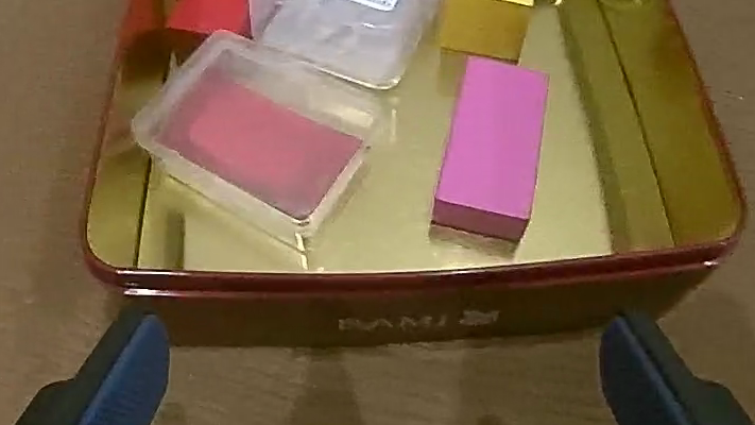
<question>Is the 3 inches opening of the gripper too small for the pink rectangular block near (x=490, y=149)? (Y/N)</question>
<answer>N</answer>
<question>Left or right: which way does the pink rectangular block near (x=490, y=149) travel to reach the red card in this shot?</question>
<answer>left</answer>
